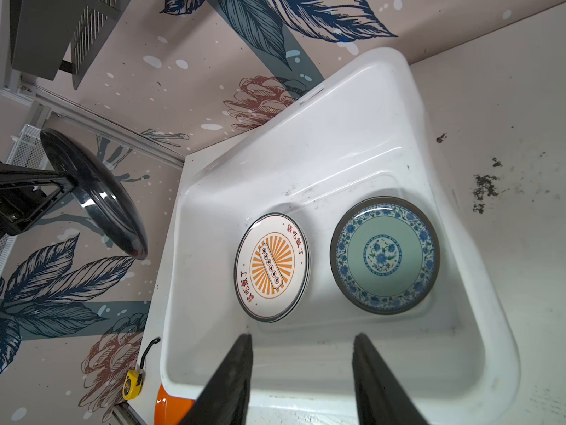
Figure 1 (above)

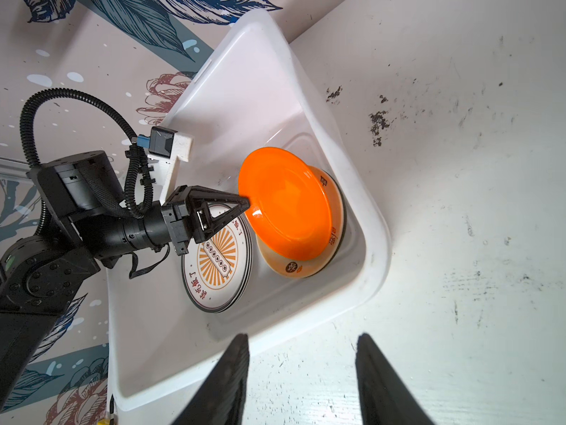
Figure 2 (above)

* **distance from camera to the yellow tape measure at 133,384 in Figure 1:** 65.9 centimetres
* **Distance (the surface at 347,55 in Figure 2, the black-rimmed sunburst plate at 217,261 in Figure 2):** 38.8 centimetres
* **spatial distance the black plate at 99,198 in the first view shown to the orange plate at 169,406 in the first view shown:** 48.3 centimetres
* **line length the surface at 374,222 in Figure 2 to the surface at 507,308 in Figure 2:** 18.3 centimetres
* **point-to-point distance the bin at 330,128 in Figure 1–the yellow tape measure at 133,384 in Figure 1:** 76.9 centimetres
